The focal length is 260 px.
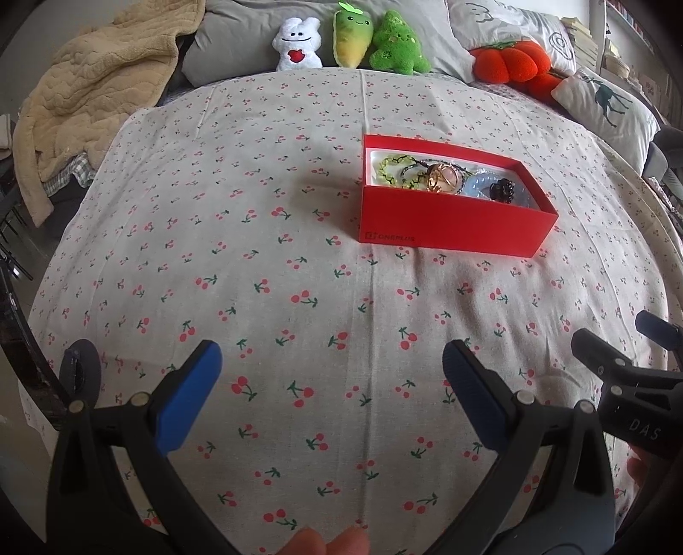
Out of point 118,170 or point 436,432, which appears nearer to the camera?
point 436,432

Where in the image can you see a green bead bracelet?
(391, 169)

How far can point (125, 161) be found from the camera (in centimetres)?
38.8

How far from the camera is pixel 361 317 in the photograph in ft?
0.570

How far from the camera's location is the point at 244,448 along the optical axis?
0.118 m

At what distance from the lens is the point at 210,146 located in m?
0.329

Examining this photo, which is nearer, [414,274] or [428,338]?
[428,338]

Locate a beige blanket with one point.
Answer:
[89,98]

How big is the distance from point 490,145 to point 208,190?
15.96 inches

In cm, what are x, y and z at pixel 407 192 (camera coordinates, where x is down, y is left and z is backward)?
(-5.3, -5.3, -17.1)

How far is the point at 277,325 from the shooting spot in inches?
6.77

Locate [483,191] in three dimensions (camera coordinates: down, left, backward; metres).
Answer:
(-0.069, -0.138, -0.200)

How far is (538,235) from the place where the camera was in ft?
0.587

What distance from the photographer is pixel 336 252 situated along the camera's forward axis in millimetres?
203

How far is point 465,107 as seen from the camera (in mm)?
364

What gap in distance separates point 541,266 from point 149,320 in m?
0.349

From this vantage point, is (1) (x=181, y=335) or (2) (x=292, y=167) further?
(2) (x=292, y=167)

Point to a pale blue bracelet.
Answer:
(480, 188)

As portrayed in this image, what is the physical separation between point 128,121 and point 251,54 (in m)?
0.373

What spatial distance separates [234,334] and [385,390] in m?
0.105

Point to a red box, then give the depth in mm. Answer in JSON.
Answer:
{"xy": [448, 222], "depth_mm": 186}
